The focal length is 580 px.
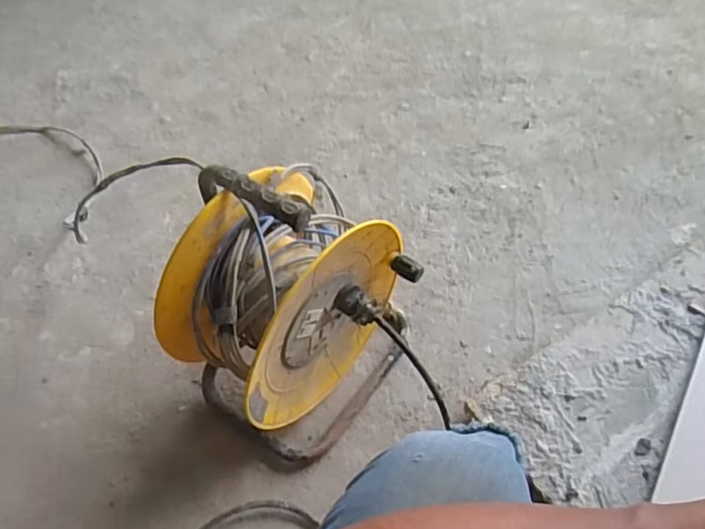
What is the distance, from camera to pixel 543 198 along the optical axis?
1.007 metres

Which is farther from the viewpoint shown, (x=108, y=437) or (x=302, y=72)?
(x=302, y=72)

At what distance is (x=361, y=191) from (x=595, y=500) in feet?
2.045

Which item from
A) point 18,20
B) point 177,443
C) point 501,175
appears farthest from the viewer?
point 18,20

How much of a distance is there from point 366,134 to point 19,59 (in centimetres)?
99.3

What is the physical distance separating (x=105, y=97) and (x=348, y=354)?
94.5 centimetres

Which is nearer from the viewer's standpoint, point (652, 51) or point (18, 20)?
point (652, 51)

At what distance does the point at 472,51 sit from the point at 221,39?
0.619 meters

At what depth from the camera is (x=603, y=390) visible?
2.435ft

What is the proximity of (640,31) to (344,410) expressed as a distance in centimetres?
113.0

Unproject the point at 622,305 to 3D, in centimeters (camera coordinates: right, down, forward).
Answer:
(38.7, 5.8, 83.3)

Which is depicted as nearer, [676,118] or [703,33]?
[676,118]

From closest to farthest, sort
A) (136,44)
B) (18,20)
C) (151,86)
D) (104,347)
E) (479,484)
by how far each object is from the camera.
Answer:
1. (479,484)
2. (104,347)
3. (151,86)
4. (136,44)
5. (18,20)

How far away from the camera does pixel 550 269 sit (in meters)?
0.911

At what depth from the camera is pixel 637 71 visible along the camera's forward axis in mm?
1216

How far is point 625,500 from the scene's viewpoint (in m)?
0.651

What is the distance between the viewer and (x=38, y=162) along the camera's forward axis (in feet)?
3.974

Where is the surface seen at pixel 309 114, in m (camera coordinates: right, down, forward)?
(-0.091, -0.318, 1.234)

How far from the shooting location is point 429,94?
1240 mm

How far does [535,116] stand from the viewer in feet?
3.773

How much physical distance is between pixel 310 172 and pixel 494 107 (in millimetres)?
551

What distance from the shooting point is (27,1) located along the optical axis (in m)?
1.761

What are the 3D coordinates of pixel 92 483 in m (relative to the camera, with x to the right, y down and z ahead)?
(-0.341, 0.287, 0.763)
